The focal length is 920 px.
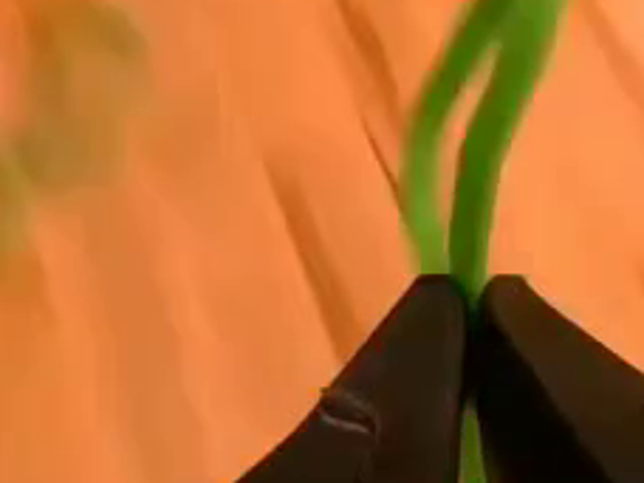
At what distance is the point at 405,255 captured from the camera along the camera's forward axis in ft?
1.157

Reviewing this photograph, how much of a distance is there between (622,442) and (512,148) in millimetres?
318

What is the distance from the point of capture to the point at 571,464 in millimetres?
68

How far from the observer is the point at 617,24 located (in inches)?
15.98

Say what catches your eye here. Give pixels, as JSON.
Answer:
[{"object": "green rubber band", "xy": [484, 120]}]

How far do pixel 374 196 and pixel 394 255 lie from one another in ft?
0.084

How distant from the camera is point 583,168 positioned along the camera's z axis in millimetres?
374

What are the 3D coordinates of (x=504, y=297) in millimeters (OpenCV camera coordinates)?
(19, 6, 97)

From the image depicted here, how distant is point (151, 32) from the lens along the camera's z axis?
37.9cm

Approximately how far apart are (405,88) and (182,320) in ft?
0.436

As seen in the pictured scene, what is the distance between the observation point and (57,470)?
1.020ft

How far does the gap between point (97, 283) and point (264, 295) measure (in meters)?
0.059

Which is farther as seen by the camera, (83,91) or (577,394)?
(83,91)

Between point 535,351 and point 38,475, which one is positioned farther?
point 38,475

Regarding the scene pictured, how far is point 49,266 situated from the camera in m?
0.337

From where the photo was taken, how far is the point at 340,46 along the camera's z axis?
15.18 inches

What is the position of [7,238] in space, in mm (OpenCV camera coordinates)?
(-112, -2, 340)

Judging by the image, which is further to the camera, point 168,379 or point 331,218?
point 331,218
